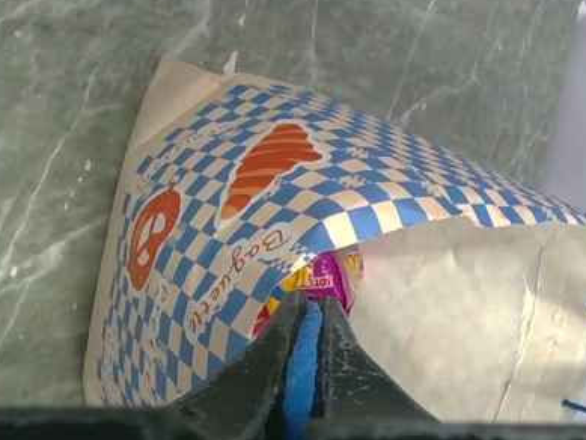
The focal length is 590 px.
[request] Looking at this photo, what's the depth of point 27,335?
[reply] 40.1 cm
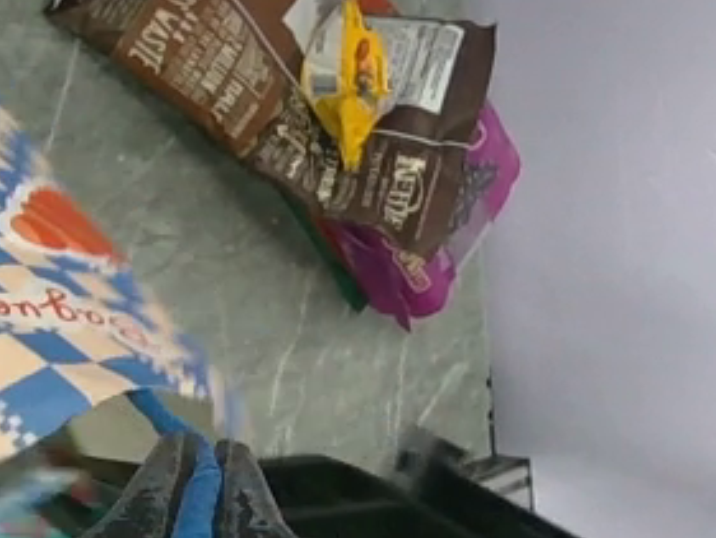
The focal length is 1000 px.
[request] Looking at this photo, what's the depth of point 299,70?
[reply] 64.9 cm
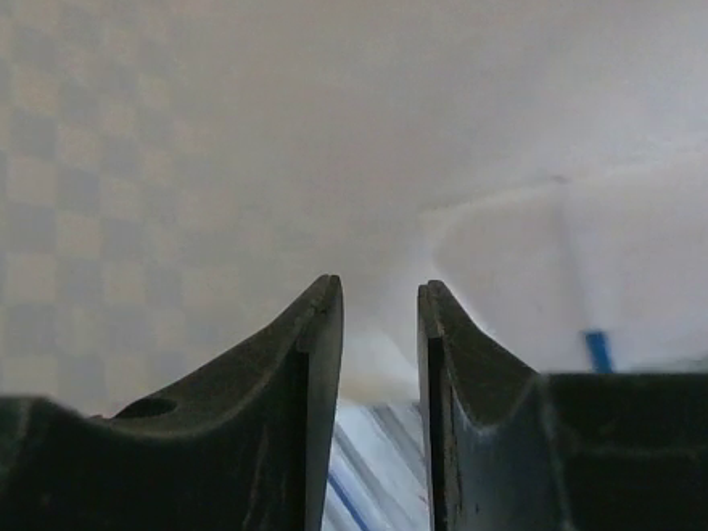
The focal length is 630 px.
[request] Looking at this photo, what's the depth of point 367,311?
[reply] 25.5 cm
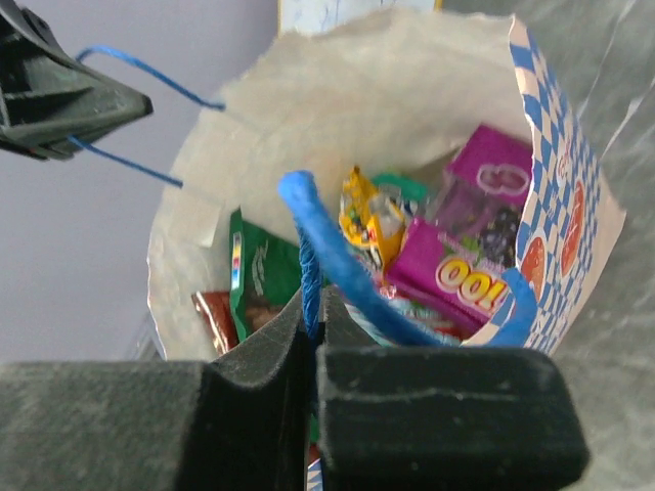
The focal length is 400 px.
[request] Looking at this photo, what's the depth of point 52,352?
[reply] 71.5 cm
